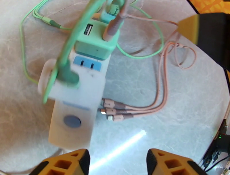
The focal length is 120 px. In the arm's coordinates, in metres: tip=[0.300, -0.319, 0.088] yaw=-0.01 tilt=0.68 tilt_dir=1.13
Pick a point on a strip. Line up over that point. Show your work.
Strip: pixel (72, 126)
Going straight down, the gripper lands at: (100, 133)
Gap right in the picture ~ -0.038 m
Gap up in the picture ~ 0.015 m
Picture right, in the arm's axes = (cos(yaw), sin(yaw)) = (cos(-0.01), sin(-0.01)) = (1.000, -0.010)
Picture up, in the arm's axes = (-sin(yaw), cos(yaw)) = (0.010, 1.000)
Move = gap right * picture right + gap up * picture up = -0.038 * (1.000, -0.010) + 0.015 * (0.010, 1.000) = (-0.038, 0.015) m
Goal = tip + move = (0.300, -0.319) + (-0.038, 0.015) = (0.262, -0.304) m
Distance to move = sqrt((-0.038)**2 + 0.015**2) = 0.041 m
Already lined up (within 0.02 m)? 0.041 >= 0.02, so no
